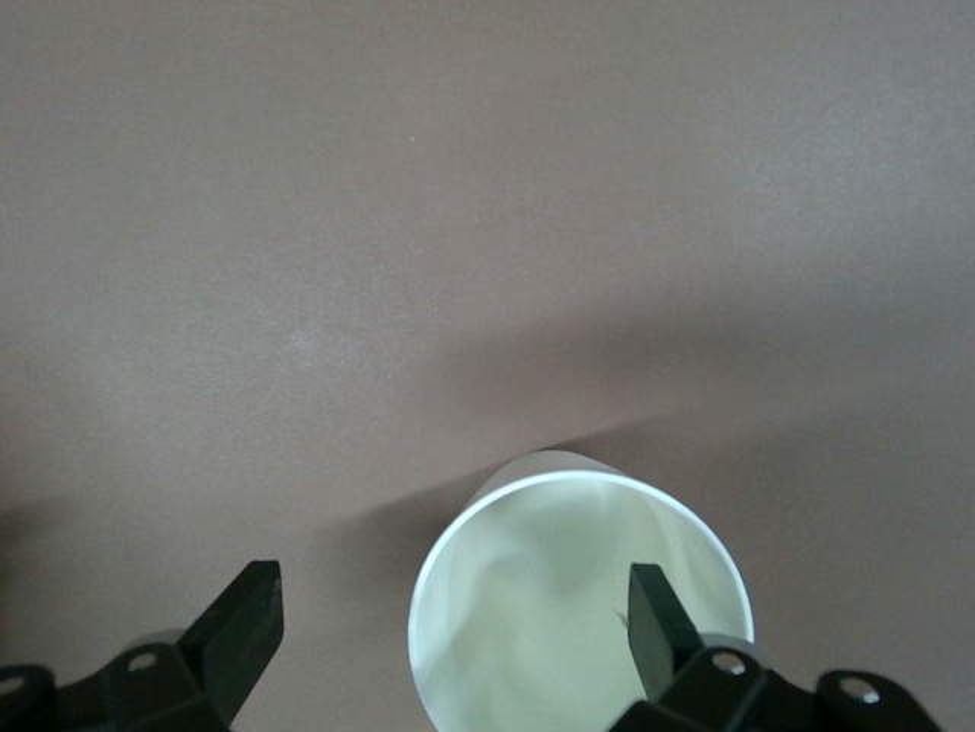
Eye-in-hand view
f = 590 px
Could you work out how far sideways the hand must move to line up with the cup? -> Around 2cm right.
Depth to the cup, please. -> I'd say 18cm.
